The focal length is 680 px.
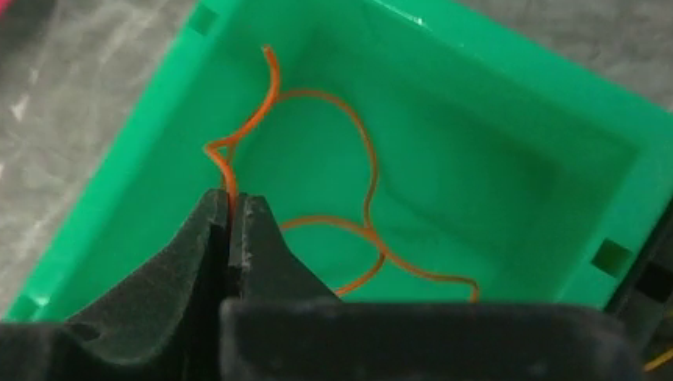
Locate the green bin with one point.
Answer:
(478, 50)

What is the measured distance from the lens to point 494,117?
0.220m

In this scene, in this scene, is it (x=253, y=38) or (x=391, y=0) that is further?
(x=253, y=38)

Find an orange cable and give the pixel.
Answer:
(275, 86)

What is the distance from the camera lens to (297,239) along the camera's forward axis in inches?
9.59

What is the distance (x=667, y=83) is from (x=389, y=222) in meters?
0.102

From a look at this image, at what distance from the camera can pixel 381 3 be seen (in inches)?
6.47

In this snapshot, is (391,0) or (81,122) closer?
(391,0)

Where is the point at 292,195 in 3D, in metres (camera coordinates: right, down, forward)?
(-0.016, 0.002, 0.244)

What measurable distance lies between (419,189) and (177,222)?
8.3 cm

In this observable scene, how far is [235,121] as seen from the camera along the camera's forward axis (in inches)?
8.55

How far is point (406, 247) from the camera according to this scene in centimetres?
23.9

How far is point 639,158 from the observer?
159 mm

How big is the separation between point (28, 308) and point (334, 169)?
113mm

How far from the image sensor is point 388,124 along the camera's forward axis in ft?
0.789

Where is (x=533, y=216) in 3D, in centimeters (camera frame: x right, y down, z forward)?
(6.5, 0.8, 23.5)

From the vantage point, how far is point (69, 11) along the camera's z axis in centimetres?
25.9

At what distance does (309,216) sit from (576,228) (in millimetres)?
95

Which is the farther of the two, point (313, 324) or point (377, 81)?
point (377, 81)
